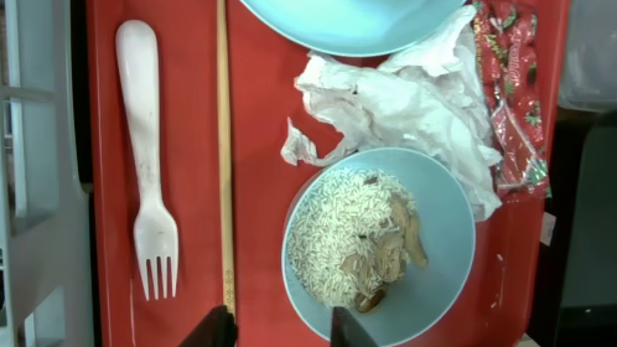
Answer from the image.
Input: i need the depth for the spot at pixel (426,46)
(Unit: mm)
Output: 252 millimeters
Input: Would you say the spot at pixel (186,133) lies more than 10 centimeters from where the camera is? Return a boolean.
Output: True
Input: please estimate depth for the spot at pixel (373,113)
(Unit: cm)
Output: 24.3 centimeters
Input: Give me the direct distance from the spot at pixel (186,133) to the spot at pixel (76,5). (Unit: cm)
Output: 8.8 centimeters
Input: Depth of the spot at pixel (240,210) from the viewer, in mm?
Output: 252 millimeters
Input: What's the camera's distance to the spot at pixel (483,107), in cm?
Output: 27.3 centimeters
